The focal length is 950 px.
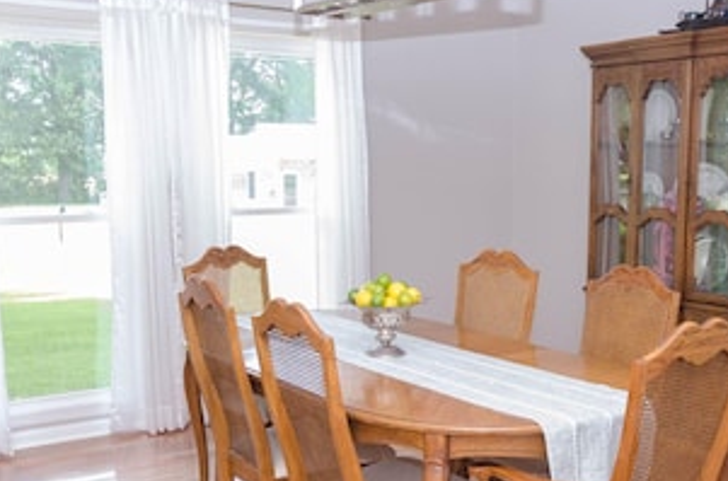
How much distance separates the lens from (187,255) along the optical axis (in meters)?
4.88

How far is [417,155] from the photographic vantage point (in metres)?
5.82

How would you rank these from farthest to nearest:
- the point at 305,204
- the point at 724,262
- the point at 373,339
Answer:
the point at 305,204 > the point at 724,262 > the point at 373,339

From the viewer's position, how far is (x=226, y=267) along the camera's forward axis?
426 cm

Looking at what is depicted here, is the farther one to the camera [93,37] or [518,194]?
[518,194]

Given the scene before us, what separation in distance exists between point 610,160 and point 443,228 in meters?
1.24

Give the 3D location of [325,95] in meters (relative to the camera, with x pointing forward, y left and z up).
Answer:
(5.32, 0.21, 0.79)

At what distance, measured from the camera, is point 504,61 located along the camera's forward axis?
6126mm

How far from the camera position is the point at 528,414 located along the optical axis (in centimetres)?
238

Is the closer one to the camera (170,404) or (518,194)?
(170,404)

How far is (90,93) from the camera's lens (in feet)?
16.1

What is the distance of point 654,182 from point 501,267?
1.46 m

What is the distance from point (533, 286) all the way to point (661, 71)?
5.52ft

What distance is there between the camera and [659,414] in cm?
205

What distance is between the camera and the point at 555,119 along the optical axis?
5919mm

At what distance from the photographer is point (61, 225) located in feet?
16.1

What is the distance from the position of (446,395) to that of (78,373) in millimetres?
2945

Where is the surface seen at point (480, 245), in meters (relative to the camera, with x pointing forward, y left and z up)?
(6.10, -0.75, -0.04)

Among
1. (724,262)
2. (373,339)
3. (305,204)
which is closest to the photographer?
(373,339)

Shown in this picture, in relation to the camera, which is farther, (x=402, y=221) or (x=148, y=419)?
(x=402, y=221)

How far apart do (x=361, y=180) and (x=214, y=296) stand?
102 inches

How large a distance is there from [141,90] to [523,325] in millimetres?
2264

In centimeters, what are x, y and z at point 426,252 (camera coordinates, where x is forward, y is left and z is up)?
(589, -39, -8)
